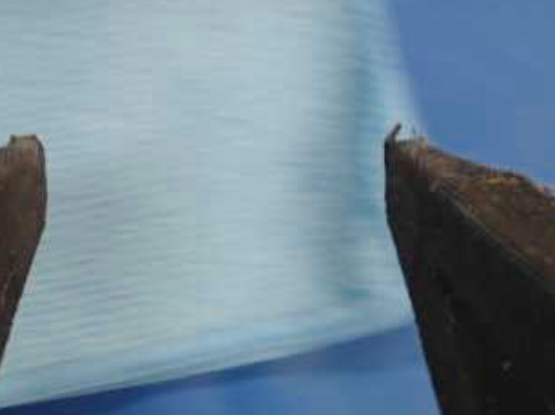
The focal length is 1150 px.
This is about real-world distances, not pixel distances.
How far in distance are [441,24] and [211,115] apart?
0.052 m

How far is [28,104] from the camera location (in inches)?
8.24

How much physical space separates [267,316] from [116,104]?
4.8 cm

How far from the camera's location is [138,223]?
21.3 cm

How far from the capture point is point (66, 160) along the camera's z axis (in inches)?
8.28

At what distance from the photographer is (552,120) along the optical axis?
0.773ft

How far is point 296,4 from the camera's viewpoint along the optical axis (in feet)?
0.737

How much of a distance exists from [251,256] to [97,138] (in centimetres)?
3.6

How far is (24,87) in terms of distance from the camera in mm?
209

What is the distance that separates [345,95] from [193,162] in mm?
34

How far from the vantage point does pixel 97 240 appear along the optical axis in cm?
21.0

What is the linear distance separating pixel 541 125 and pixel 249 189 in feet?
0.204

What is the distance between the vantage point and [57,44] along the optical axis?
0.693 feet

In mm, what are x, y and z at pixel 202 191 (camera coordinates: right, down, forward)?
(-14, -3, 216)

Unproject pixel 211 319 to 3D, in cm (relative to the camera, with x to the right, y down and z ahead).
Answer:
(-1.2, 2.1, 21.4)

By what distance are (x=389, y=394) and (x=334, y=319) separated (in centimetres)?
1.7

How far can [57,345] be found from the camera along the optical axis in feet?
0.681

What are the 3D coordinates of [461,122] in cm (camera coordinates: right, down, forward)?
(3.7, -1.7, 23.3)
